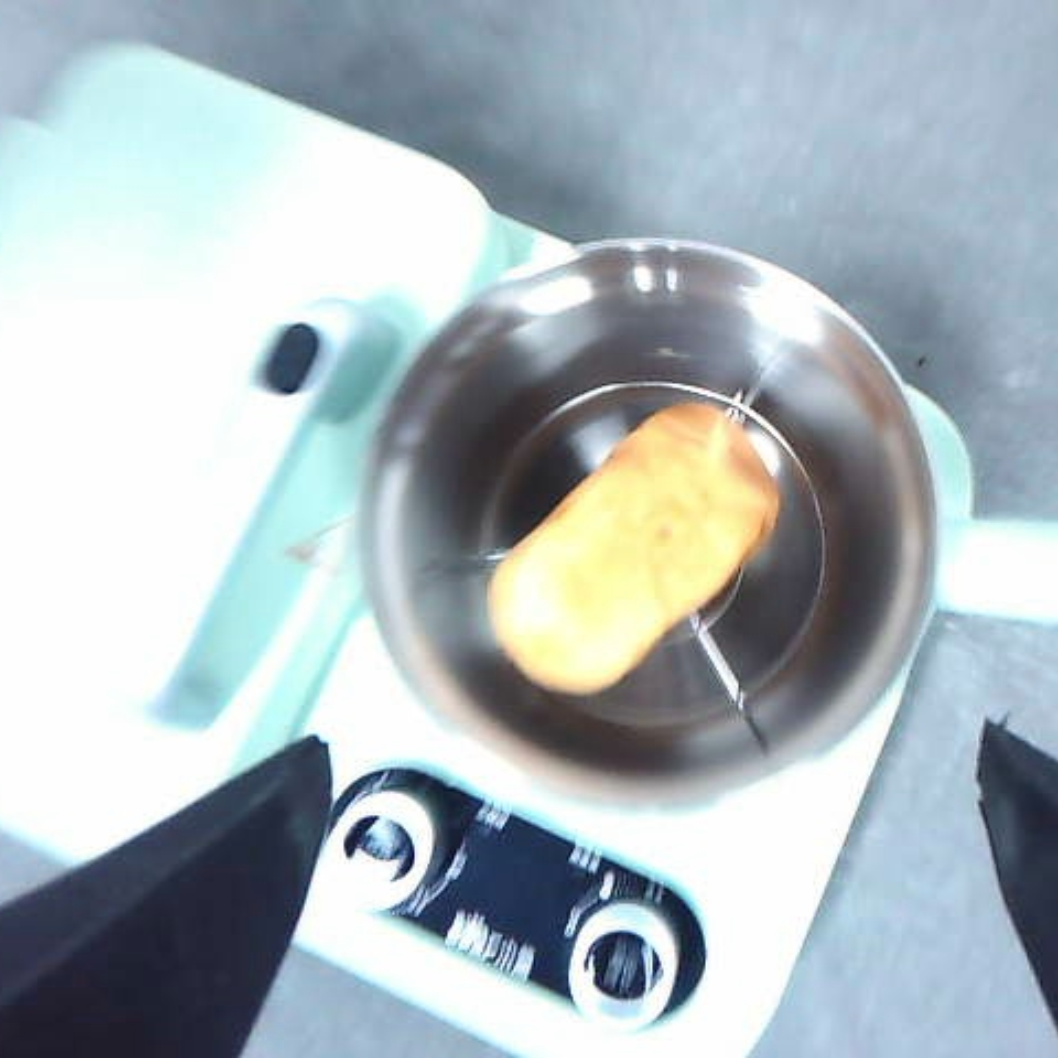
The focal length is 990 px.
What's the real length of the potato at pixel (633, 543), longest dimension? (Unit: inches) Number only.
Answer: 3.4
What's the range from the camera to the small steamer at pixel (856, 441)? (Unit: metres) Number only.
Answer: 0.263
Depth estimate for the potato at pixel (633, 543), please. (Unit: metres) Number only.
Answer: 0.261
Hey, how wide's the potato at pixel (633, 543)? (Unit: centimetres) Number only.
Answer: 4.5
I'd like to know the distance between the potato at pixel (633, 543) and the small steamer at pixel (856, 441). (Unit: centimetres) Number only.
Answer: 6.5
